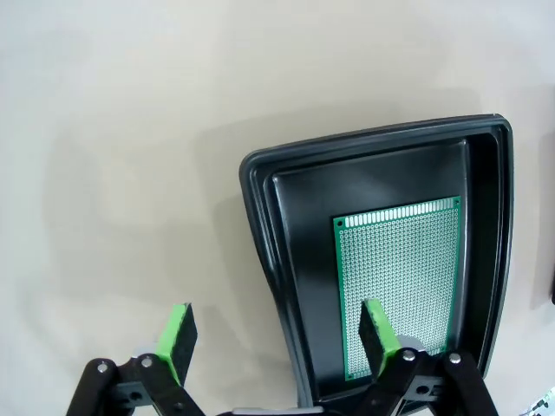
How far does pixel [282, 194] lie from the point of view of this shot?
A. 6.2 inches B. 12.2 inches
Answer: A
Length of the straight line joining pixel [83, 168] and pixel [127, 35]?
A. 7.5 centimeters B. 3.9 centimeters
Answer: A
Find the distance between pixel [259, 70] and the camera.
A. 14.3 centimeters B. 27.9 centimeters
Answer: A
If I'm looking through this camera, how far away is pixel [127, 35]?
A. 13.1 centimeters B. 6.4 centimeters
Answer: A
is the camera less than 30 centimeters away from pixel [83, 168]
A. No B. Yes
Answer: B
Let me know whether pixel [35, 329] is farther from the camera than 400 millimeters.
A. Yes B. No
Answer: B
